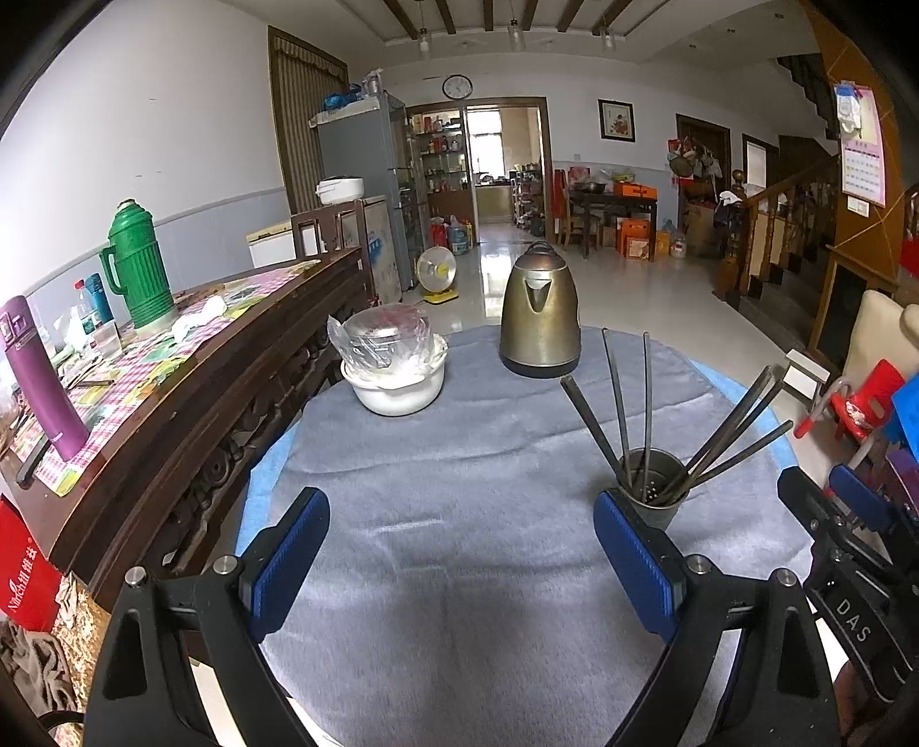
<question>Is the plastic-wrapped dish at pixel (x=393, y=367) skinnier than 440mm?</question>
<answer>Yes.</answer>
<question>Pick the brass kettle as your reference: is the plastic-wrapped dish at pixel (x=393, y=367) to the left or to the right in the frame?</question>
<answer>left</answer>
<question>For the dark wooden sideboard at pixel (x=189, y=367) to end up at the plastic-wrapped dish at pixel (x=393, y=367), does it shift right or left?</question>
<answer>right</answer>
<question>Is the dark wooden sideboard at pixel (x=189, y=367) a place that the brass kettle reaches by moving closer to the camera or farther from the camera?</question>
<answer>closer</answer>
